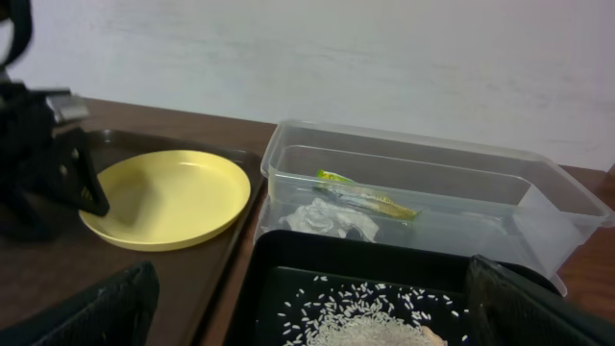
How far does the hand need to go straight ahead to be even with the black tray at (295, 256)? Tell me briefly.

About 17.1 cm, forward only.

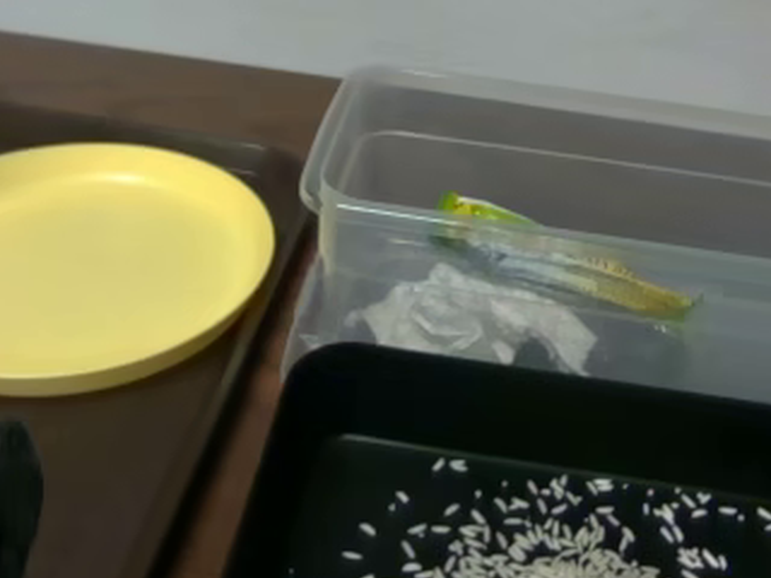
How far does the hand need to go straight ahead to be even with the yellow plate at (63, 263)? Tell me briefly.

About 25.7 cm, forward only.

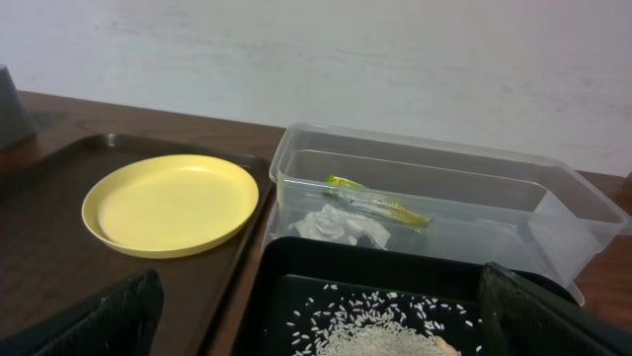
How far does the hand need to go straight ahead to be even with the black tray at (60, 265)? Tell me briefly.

About 15.8 cm, forward only.

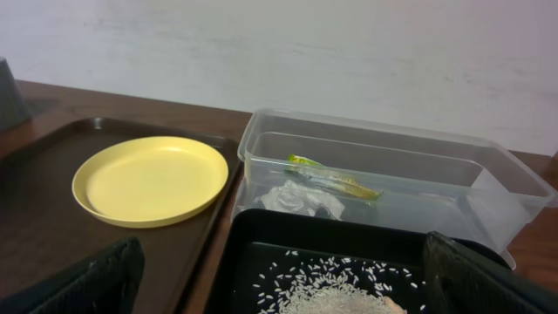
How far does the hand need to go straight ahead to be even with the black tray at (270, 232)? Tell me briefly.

About 17.1 cm, forward only.

